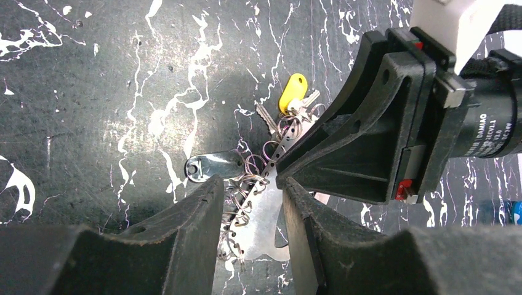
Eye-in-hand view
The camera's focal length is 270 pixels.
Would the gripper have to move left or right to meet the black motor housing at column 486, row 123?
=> Right
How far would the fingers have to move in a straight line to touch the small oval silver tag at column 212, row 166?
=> About 2.9 inches
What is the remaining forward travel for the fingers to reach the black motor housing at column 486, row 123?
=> About 0.8 inches
